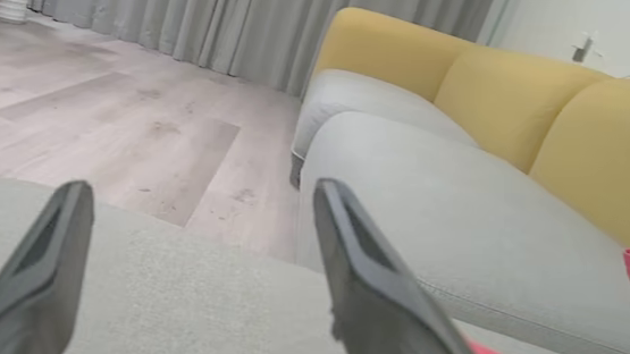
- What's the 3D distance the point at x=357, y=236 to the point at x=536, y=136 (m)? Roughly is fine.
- About 1.84 meters.
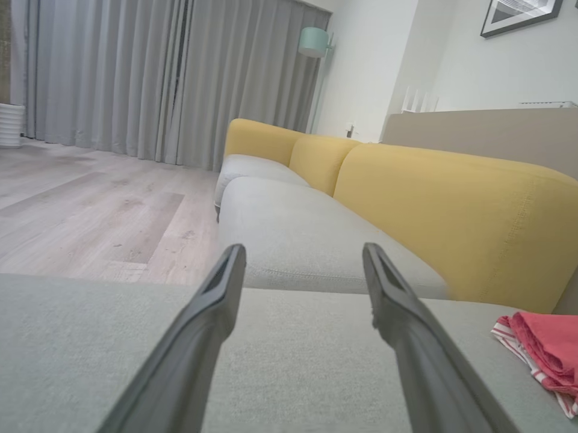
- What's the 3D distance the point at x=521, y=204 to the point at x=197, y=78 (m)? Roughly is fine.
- About 3.42 meters.
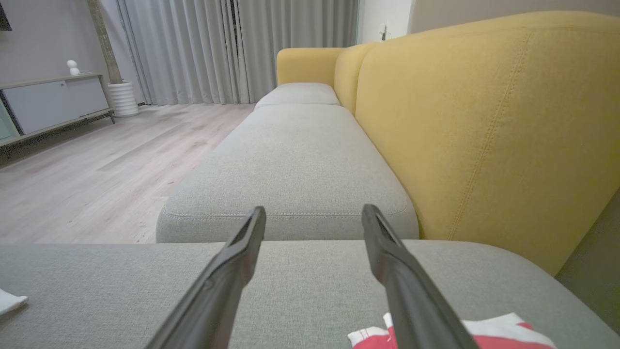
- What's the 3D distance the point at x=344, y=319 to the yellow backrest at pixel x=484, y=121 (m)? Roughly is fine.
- About 0.36 meters.
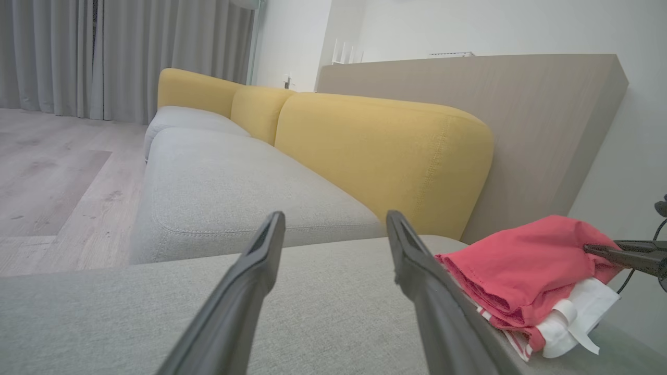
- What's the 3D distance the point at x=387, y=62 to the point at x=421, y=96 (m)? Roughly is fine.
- About 0.30 meters.
